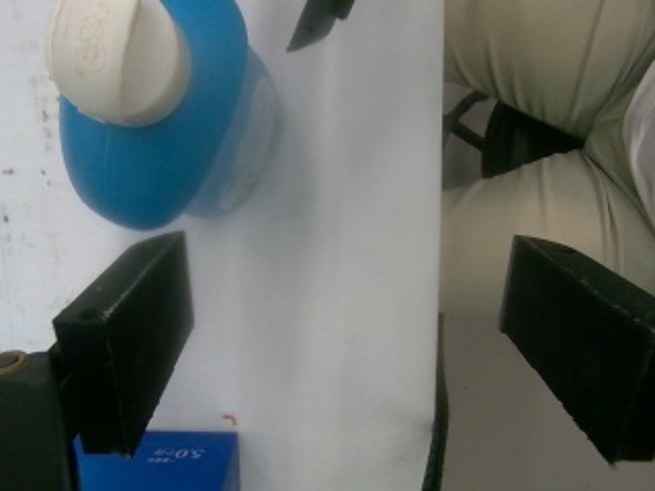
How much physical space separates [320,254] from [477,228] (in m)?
0.21

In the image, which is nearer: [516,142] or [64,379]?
[64,379]

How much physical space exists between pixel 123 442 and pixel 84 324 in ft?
0.07

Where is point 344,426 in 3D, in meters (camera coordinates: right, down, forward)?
(0.012, 0.129, 0.316)

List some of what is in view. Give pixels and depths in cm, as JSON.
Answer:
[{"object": "white cap", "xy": [119, 56], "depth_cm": 9.9}]

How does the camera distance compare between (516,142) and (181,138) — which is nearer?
(181,138)

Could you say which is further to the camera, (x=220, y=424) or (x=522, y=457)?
(x=522, y=457)

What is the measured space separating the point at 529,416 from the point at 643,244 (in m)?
0.76

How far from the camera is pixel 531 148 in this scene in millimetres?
523

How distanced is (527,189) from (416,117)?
0.686 ft

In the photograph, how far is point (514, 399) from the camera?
1031 millimetres

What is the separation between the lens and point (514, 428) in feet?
3.41

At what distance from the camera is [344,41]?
28.2 cm

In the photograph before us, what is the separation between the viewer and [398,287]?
11.99 inches

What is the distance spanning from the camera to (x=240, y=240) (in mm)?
295

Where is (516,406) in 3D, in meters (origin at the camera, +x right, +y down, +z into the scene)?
(0.430, 0.366, 1.033)

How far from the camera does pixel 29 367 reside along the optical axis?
62 millimetres

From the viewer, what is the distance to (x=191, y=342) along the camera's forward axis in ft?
0.99
